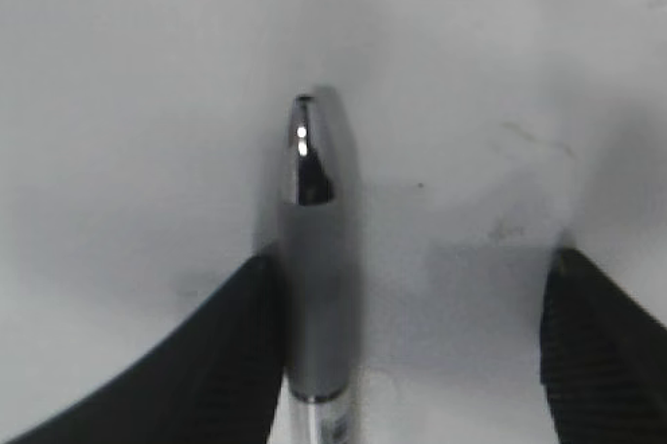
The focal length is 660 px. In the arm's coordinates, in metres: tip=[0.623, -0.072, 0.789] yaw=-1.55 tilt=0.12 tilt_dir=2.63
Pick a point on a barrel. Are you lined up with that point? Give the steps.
Barrel: pixel (315, 284)
Where the gripper would land: (409, 274)
Gap right in the picture ≈ -0.016 m
Gap up in the picture ≈ 0.003 m
Picture right, in the arm's axes = (cos(yaw), sin(yaw)) = (cos(-1.55), sin(-1.55)) = (0.021, -1.000)
Picture up, in the arm's axes = (-sin(yaw), cos(yaw)) = (1.000, 0.021)
Move = gap right * picture right + gap up * picture up = -0.016 * (0.021, -1.000) + 0.003 * (1.000, 0.021) = (0.003, 0.016) m
Goal = tip + move = (0.623, -0.072) + (0.003, 0.016) = (0.626, -0.056) m
Distance to move = sqrt(0.003^2 + 0.016^2) = 0.016 m
Lined up (within 0.02 m)? 0.016 < 0.02, so yes
